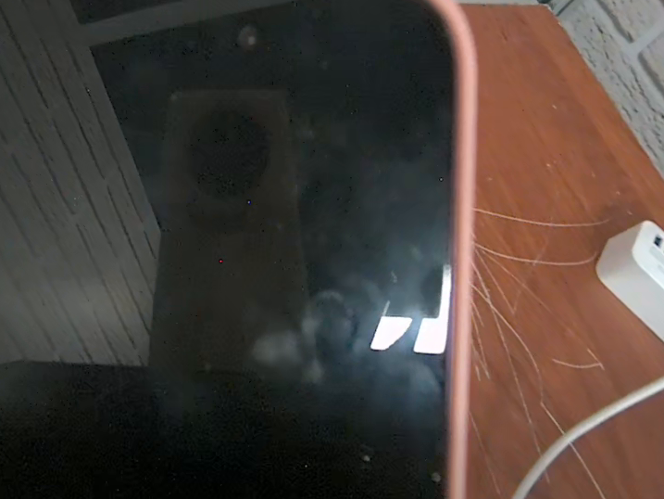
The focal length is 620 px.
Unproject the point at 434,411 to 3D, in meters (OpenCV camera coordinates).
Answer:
(0.012, 0.019, 0.089)

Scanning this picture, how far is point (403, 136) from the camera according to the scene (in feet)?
0.281

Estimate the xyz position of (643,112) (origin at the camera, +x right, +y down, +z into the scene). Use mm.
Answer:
(285, -126, 661)

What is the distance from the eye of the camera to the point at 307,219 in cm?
8.5

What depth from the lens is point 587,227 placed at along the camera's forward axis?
522 millimetres

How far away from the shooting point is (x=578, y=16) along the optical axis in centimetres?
68.6

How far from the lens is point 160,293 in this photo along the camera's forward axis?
3.28 inches

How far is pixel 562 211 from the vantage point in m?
0.516

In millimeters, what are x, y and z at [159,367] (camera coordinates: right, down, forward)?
(-24, 15, 84)

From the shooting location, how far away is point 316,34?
84mm

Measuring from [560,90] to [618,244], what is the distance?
150 millimetres

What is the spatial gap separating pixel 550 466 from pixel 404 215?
362mm

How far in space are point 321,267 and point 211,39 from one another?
3.3 centimetres

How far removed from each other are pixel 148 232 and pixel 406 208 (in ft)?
0.114

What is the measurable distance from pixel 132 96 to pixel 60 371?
0.036m

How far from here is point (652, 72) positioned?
64.6 centimetres

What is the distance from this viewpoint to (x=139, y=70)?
80 mm

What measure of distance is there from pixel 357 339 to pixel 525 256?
0.408m
